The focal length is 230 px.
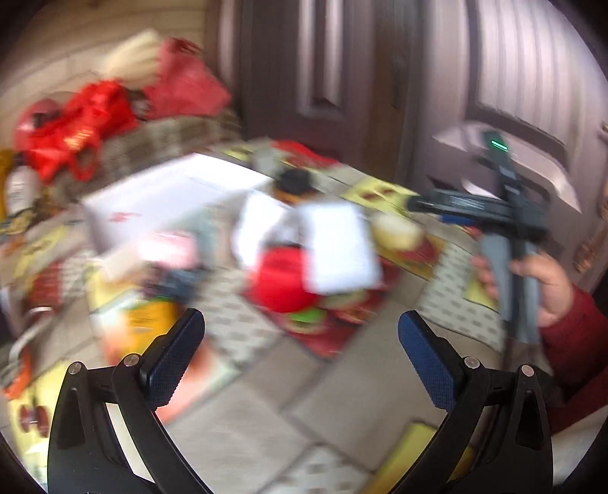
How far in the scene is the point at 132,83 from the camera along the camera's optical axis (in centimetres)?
50.8

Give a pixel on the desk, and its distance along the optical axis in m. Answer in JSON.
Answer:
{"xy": [243, 426], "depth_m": 0.129}

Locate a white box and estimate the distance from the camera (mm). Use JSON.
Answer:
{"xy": [167, 198], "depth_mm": 389}

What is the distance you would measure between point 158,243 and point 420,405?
298 mm

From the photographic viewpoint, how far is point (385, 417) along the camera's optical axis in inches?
5.33

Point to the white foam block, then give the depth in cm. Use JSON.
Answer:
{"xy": [336, 253], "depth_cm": 18.4}

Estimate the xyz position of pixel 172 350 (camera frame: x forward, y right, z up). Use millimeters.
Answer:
(75, -50, -39)

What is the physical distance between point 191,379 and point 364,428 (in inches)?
5.51

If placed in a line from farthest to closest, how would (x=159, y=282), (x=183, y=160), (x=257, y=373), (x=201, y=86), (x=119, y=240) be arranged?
(x=201, y=86), (x=183, y=160), (x=119, y=240), (x=159, y=282), (x=257, y=373)

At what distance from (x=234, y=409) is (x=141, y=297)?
5.80 inches

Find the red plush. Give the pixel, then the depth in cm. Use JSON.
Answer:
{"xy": [281, 281], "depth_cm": 19.2}

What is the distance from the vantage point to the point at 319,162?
539 millimetres

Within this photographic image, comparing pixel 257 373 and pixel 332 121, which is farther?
pixel 332 121

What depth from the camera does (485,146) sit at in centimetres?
43.9

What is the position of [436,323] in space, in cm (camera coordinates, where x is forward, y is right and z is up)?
(20.4, 13.9, -7.6)

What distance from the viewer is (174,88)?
0.548 m

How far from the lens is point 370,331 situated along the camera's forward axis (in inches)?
7.91

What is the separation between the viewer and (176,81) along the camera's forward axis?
54.1cm

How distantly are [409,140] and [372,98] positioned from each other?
0.174m

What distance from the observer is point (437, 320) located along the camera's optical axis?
0.206 meters

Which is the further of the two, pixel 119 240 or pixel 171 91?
pixel 171 91
